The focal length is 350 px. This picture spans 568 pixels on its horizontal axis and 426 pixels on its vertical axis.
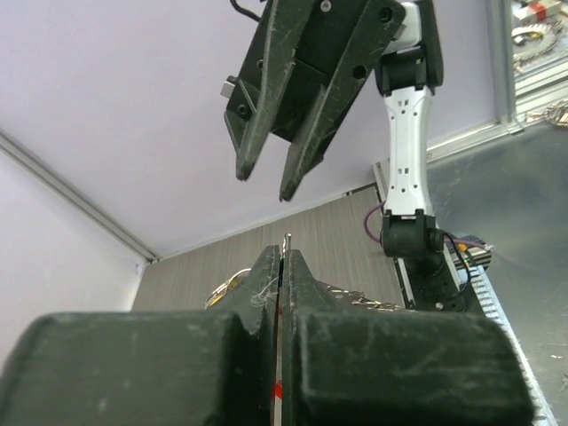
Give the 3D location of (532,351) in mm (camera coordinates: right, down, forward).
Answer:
(333, 183, 462)

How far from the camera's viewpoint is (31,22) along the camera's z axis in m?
0.617

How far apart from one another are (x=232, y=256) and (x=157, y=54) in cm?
48.1

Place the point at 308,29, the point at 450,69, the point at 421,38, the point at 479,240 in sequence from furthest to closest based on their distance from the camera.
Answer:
the point at 450,69, the point at 479,240, the point at 421,38, the point at 308,29

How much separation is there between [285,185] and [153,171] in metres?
0.755

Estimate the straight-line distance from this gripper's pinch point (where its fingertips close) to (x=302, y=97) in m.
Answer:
0.111

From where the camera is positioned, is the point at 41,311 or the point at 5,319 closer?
the point at 5,319

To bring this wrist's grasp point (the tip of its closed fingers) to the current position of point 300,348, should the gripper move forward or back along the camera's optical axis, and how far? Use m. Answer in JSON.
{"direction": "back", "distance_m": 0.111}

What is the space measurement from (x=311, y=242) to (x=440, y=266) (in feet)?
0.941

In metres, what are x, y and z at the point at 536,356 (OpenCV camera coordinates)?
(0.335, 0.188, 0.456)

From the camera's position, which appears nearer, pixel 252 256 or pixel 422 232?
pixel 422 232

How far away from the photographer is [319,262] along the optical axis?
734mm

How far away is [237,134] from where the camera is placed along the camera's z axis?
20.5cm

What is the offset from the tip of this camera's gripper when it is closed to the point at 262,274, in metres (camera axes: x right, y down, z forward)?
(-0.005, 0.002, -0.042)

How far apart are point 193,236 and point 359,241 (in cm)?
50.5

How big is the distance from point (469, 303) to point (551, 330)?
0.342 ft

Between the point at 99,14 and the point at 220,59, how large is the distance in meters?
0.219

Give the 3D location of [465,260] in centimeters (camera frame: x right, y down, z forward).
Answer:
(30.7, 7.8, 58.6)

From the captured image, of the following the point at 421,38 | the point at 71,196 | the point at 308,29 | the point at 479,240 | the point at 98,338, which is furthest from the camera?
the point at 71,196

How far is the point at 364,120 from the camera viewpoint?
75.5 centimetres

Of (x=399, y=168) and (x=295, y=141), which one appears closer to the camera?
(x=295, y=141)

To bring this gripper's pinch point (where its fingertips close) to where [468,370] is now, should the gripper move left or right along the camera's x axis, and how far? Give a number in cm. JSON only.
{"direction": "right", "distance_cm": 1.9}

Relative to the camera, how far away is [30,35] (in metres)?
0.632

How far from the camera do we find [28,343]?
0.109ft

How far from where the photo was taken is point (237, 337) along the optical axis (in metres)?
0.042

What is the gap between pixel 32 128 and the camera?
0.767 m

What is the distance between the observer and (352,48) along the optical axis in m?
0.183
